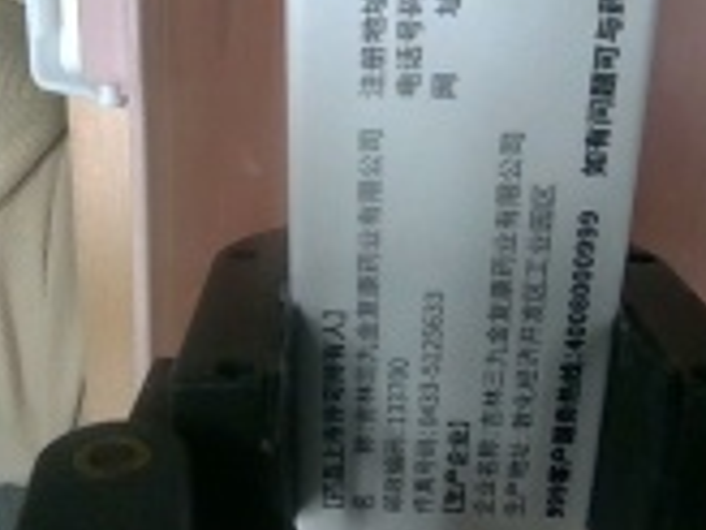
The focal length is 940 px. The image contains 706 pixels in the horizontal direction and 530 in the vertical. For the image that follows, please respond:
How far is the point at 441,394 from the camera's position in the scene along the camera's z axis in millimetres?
90

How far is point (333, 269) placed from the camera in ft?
0.282

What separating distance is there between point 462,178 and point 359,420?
1.02 inches

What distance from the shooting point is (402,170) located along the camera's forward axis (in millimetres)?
83

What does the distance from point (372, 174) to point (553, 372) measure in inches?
1.02

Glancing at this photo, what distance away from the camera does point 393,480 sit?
9.4 cm

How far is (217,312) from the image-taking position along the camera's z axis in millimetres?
89

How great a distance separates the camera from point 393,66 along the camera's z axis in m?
0.080

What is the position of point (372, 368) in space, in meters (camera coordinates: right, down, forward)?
(0.002, 0.010, 0.089)

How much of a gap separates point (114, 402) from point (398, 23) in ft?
0.918

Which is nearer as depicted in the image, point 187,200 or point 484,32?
point 484,32

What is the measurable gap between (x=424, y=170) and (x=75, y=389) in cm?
31.8

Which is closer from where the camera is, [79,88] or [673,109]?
[79,88]

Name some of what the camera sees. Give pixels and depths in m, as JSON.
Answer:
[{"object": "white medicine box", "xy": [475, 183], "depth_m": 0.083}]

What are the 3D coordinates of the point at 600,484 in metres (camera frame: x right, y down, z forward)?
(0.024, 0.021, 0.092)

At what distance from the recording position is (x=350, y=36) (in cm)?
7.9

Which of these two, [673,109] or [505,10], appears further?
[673,109]

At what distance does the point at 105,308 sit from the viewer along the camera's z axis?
1.052 ft
